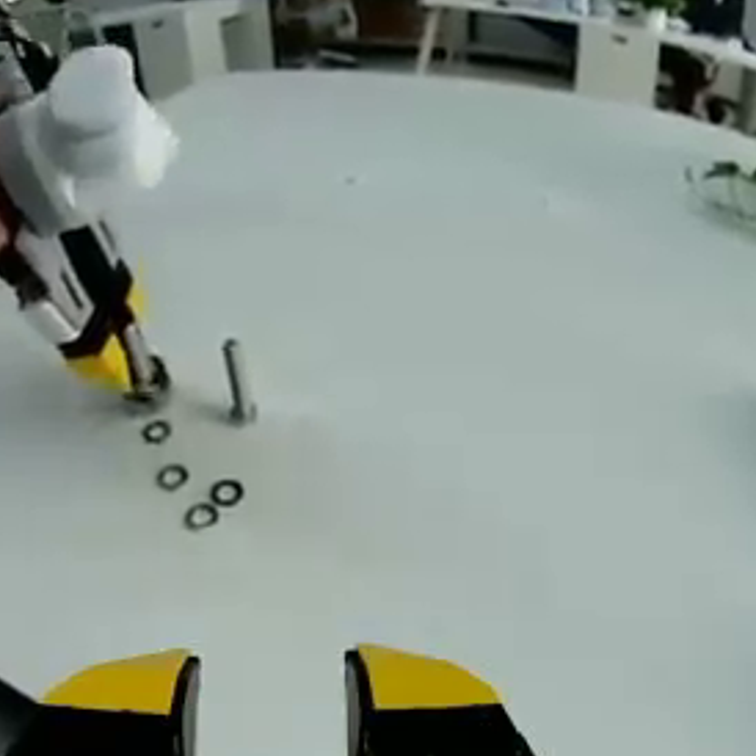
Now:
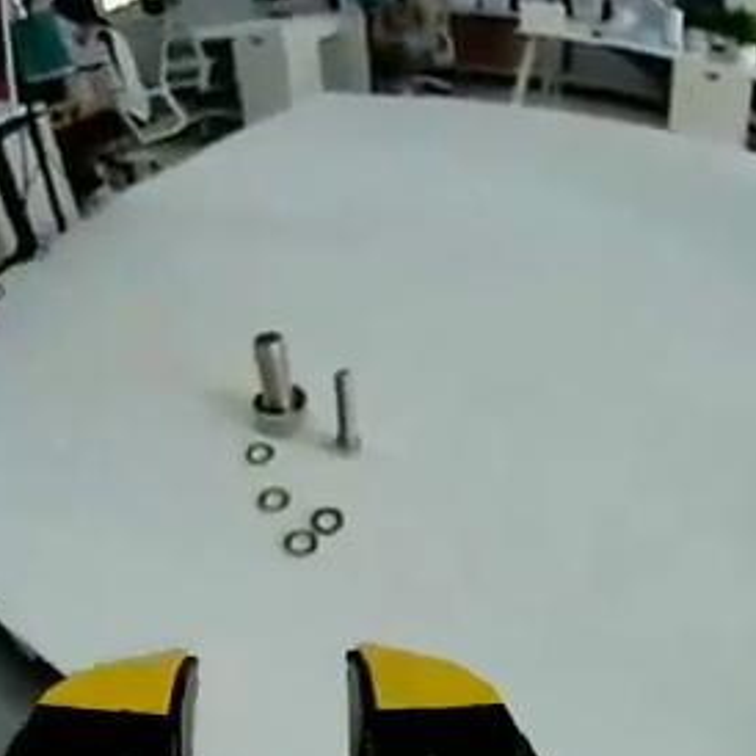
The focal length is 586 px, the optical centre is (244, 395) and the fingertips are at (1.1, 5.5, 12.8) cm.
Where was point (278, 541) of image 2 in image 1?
[179, 518]
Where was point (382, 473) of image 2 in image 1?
[289, 446]
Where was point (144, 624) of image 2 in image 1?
[69, 620]
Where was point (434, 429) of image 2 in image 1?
[335, 396]
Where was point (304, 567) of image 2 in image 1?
[207, 542]
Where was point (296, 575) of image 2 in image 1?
[201, 552]
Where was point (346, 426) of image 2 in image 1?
[240, 396]
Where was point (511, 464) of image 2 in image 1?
[418, 427]
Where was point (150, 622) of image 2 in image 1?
[75, 616]
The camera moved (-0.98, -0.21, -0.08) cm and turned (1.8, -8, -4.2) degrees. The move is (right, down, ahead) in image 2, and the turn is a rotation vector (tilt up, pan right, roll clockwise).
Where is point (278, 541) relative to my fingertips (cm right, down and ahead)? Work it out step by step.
Match in image 1: (179, 518)
Lens distortion: too large to triangulate
Estimated depth ≈ 31.9 cm
Right of the camera ≈ 1.9 cm
Down from the camera ≈ 8.1 cm
From the fingertips = (right, down, depth) - fingertips = (1.9, 8.1, 31.9) - (1.1, 5.5, 12.8) = (0.8, 2.6, 19.1) cm
Between the fingers? no
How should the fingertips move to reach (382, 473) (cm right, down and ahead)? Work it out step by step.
Match in image 1: (289, 446)
Lens distortion: too large to triangulate
Estimated depth ≈ 34.3 cm
Right of the camera ≈ 8.2 cm
Down from the camera ≈ 4.7 cm
From the fingertips = (right, down, depth) - fingertips = (8.2, 4.7, 34.3) - (1.1, 5.5, 12.8) = (7.1, -0.8, 21.5) cm
Between the fingers? no
